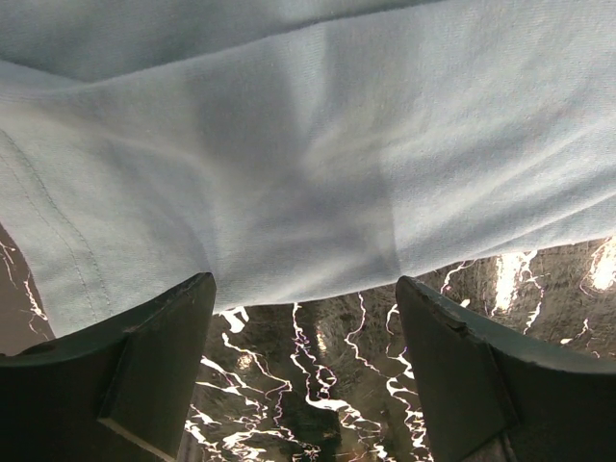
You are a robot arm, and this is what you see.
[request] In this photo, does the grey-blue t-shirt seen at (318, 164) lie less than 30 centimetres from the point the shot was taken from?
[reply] yes
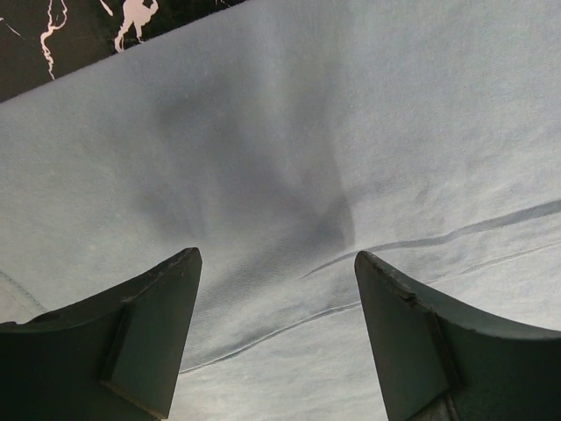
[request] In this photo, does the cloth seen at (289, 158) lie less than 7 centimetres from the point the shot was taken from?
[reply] no
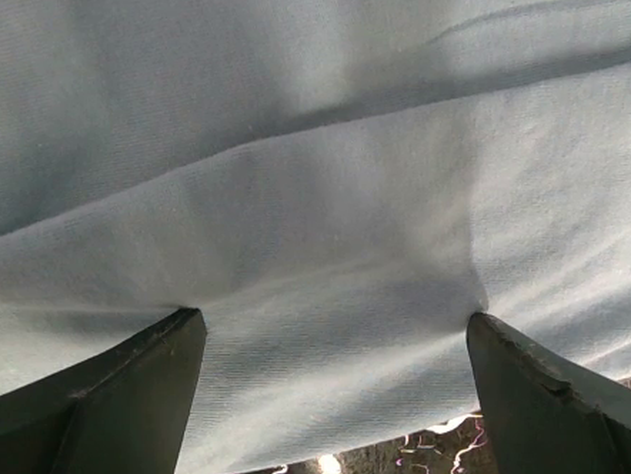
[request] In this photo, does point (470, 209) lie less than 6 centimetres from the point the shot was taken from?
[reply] no
